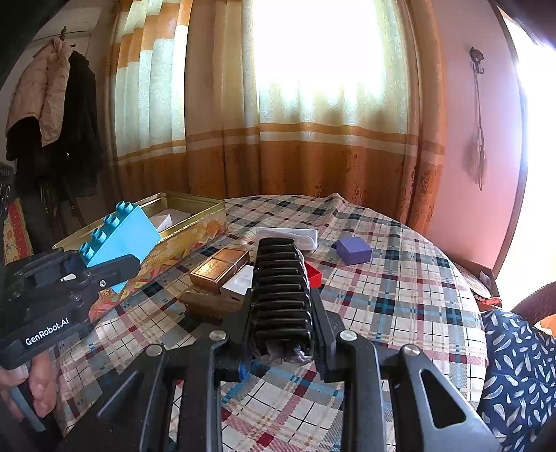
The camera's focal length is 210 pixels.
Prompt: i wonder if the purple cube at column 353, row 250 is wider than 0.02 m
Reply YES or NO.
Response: YES.

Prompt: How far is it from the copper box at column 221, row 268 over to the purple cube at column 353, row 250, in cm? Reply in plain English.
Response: Taking depth into account, the copper box at column 221, row 268 and the purple cube at column 353, row 250 are 16.7 cm apart.

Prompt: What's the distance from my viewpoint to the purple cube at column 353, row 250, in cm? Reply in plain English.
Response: Seen from the camera, the purple cube at column 353, row 250 lies at a depth of 26.5 cm.

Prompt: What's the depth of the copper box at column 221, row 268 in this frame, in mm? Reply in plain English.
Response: The distance between the lens and the copper box at column 221, row 268 is 241 mm.

